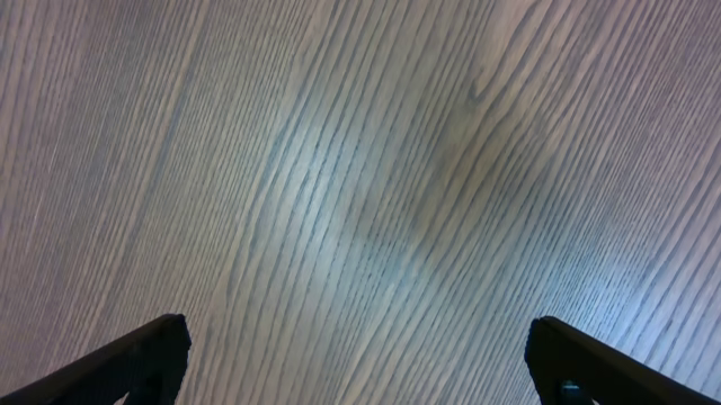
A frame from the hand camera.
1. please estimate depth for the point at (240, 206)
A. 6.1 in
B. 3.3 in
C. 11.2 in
C.
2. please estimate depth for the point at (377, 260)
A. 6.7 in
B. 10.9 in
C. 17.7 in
B.
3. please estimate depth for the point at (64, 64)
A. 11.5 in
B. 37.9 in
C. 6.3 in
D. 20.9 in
A.
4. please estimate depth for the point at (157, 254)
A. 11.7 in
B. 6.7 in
A.
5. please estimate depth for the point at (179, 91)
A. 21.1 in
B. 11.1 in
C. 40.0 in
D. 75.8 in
B.
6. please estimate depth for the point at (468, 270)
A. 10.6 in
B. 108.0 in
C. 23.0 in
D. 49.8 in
A.
